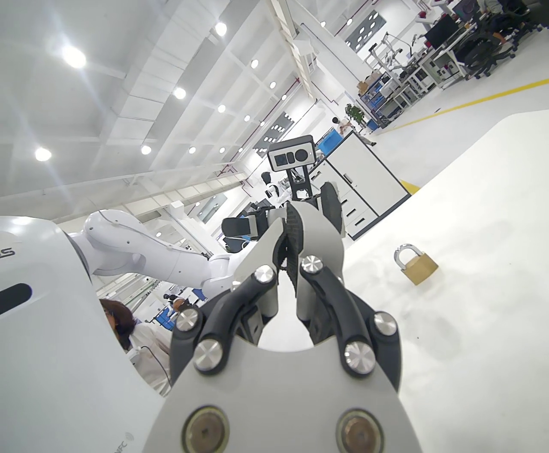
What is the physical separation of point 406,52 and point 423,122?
2736mm

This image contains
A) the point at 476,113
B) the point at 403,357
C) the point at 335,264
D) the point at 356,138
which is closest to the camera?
the point at 335,264

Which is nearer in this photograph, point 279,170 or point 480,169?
point 279,170

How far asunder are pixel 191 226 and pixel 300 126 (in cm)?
429.6

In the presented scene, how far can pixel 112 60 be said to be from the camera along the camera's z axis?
243.2 cm

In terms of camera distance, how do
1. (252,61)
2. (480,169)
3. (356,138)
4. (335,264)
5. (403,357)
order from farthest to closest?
(252,61)
(356,138)
(480,169)
(403,357)
(335,264)

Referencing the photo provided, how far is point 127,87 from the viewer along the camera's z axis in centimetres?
284.8

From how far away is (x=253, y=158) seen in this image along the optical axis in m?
6.253

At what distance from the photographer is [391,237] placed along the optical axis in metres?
0.476

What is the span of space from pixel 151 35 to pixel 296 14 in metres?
3.868

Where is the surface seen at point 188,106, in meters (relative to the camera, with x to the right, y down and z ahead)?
(-1.861, -2.291, 4.071)

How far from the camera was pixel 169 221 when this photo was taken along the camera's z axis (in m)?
5.244

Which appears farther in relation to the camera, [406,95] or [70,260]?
[406,95]

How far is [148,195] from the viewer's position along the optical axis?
5.049 meters

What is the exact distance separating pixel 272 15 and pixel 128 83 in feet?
10.592

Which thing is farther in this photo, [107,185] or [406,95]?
[406,95]

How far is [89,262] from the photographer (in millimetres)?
387

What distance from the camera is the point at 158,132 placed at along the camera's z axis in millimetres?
3952

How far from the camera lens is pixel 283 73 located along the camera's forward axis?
5953 mm

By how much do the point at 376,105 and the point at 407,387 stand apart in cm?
674.7

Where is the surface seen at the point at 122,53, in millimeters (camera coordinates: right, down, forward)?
(-2104, -2201, 2474)

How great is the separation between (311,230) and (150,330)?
5.145 feet

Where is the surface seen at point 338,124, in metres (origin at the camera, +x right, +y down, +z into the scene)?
(1.715, -2.703, 5.850)
